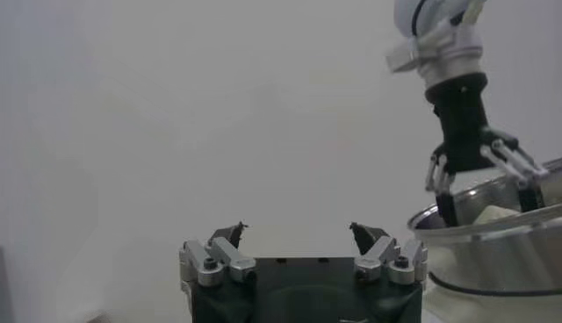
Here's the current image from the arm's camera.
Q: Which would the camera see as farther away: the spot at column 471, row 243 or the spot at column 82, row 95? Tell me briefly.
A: The spot at column 82, row 95 is further away.
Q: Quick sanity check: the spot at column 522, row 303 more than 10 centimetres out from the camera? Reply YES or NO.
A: YES
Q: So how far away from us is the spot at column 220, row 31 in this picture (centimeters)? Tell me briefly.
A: The spot at column 220, row 31 sits about 61.5 centimetres away.
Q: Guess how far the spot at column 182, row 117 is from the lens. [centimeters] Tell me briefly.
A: About 61.6 centimetres.
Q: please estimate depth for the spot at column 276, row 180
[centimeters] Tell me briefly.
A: 62.4 centimetres, roughly.
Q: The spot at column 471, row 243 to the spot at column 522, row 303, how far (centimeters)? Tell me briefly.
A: That's roughly 6.3 centimetres.
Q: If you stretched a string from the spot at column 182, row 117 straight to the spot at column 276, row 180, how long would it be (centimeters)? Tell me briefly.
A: I get 24.2 centimetres.
